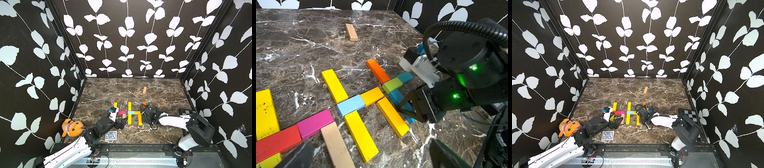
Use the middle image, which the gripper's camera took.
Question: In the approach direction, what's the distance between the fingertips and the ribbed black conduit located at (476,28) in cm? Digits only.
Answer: 6.7

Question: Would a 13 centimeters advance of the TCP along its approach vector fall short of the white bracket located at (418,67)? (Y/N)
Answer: Y

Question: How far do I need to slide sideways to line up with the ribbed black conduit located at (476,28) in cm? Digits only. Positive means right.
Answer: +10.9

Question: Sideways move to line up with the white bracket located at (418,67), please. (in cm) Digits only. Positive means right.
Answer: +10.4

